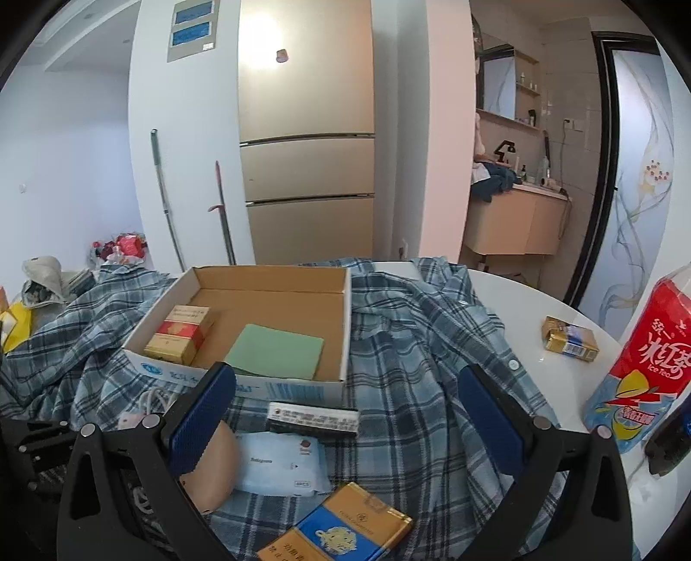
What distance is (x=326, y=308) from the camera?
340 millimetres

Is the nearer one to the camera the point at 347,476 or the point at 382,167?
the point at 347,476

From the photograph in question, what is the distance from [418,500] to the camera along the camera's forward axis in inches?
5.26

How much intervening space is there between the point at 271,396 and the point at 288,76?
1.04 meters

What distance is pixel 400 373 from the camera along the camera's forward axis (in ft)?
0.80

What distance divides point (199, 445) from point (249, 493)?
127 mm

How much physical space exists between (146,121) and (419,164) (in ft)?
5.45

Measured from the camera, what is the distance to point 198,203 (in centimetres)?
141.4

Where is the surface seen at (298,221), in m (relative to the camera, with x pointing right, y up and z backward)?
(-0.187, 0.273, -1.049)

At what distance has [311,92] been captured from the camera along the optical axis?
30.95 inches

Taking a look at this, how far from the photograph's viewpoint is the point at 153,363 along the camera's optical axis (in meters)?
0.21

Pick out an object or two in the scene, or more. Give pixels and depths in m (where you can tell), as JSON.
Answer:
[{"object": "blue plaid cloth", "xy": [414, 345], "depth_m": 0.273}, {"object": "cardboard box", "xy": [345, 328]}, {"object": "pale blue soft tissue pack", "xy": [280, 464], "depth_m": 0.144}, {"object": "red packet", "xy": [179, 335], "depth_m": 0.257}]

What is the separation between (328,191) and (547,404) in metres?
0.99

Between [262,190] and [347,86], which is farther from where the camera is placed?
[262,190]

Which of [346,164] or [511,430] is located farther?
[346,164]

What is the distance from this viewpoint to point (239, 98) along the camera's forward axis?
0.76 meters

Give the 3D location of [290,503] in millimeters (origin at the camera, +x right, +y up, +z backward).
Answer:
(-39, -154, -141)

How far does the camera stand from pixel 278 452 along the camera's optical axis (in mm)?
150
